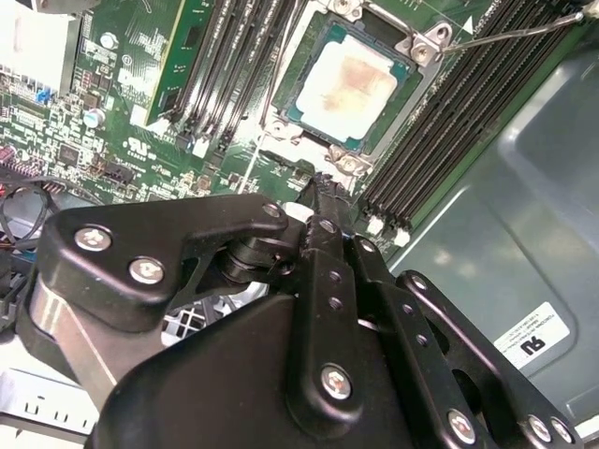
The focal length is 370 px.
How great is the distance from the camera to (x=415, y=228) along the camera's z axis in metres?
0.248

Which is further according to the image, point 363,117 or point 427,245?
point 427,245

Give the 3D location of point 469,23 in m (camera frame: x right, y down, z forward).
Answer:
(0.084, -0.098, 0.180)

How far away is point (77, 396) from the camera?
0.765 ft

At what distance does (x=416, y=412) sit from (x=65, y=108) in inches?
9.19

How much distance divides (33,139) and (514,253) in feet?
0.898

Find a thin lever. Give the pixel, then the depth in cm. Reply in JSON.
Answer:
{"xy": [524, 34], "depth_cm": 17.8}

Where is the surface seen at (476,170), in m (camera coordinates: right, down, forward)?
(0.107, -0.031, 0.220)

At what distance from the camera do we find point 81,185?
24.0 centimetres

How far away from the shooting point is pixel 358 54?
0.184 metres

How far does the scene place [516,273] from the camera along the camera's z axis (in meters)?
0.166

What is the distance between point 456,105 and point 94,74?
0.197 meters

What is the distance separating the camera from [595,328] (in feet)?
0.416

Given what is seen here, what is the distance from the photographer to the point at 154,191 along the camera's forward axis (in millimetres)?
241

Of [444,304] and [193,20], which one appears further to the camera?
[193,20]

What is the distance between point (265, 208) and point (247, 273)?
0.072ft

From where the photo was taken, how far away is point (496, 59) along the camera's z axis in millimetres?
188

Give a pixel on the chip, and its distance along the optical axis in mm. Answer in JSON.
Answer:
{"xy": [351, 79], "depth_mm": 190}

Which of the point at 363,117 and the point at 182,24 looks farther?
the point at 363,117
